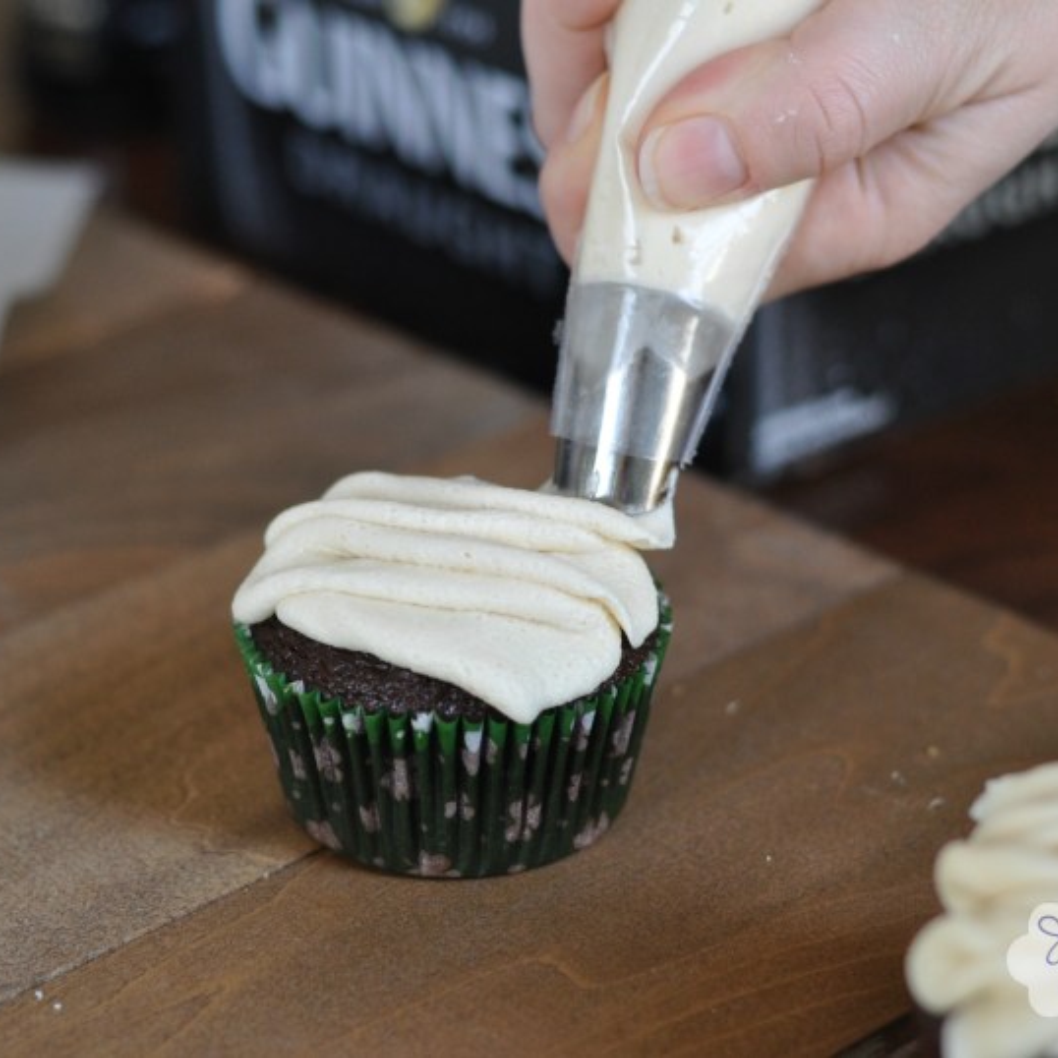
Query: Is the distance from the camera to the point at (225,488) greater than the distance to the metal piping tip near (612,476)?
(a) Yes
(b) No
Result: a
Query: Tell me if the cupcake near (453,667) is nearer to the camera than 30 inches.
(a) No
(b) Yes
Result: b
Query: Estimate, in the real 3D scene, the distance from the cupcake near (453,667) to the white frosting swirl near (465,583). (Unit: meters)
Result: 0.018 meters
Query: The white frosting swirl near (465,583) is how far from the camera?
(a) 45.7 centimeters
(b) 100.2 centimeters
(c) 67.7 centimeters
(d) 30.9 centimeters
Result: a
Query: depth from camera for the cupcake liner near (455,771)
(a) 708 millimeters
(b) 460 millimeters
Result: b
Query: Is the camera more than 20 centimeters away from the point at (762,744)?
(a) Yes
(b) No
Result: a
